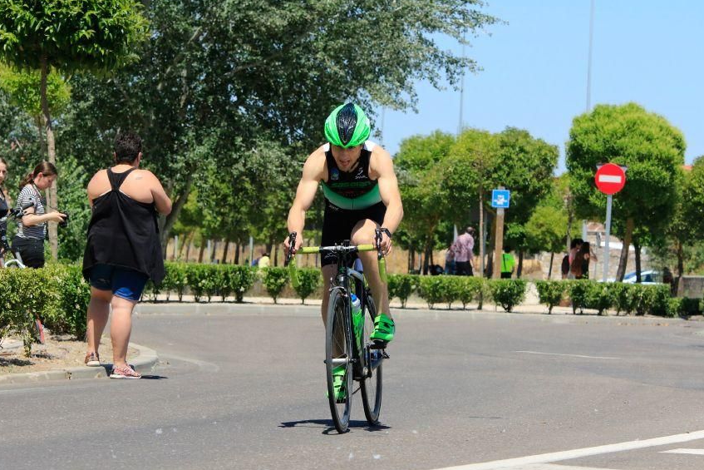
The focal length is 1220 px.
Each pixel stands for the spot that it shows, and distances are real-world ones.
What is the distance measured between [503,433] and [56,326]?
20.9ft

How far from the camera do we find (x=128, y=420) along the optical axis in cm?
742

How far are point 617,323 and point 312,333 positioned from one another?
9.14m

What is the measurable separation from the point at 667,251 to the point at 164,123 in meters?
57.5

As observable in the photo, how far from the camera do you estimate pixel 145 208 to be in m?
9.83

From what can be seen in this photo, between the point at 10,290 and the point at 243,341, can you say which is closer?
the point at 10,290

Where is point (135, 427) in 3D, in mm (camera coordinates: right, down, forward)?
(-1260, 1119, 7122)

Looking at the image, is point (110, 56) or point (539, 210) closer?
point (110, 56)

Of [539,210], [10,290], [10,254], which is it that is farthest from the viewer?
[539,210]

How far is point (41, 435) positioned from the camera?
6743 millimetres

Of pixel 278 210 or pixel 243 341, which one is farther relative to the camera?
pixel 278 210

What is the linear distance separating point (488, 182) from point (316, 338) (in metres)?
36.2

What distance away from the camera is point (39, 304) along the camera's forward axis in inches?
391

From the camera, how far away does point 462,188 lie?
54.0 meters

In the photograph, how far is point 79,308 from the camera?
39.4ft

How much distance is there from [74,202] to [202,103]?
3922 mm

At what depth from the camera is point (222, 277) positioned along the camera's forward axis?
2514 centimetres

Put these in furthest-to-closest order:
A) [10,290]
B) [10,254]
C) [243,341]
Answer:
[243,341] → [10,254] → [10,290]

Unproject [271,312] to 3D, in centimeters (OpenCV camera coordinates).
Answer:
(-152, 146, 2307)

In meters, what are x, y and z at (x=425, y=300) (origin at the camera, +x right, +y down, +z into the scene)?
(1.73, 1.55, 28.87)

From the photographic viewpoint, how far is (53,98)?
23.0m

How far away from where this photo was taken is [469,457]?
624cm

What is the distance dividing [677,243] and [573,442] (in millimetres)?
60685
